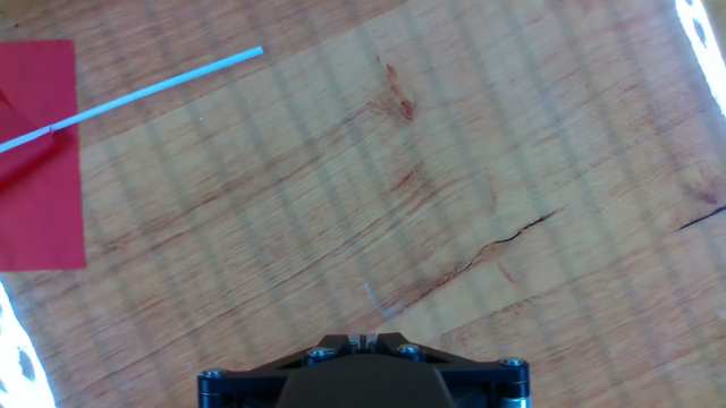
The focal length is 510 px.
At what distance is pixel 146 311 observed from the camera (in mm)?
449

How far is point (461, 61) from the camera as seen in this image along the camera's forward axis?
436 millimetres

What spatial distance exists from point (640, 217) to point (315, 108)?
0.957 feet

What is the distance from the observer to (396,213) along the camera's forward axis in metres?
0.442

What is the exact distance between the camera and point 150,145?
444mm

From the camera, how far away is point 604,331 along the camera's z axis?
441mm

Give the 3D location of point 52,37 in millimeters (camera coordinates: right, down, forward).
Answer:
(-272, -150, 442)

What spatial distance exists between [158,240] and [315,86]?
0.628 feet

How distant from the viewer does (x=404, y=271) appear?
44.3 centimetres

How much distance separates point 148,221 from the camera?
0.447 metres

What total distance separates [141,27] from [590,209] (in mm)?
414

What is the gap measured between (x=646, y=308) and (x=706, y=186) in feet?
0.379

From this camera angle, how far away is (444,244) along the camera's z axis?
442mm

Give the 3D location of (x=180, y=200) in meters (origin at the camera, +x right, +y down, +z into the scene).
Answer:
(-0.162, -0.010, 0.445)

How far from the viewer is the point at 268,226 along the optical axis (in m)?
0.445

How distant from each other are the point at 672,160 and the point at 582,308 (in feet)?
0.481

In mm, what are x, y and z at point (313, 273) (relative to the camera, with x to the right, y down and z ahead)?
(-47, 54, 445)

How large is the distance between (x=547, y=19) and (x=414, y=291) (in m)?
0.256
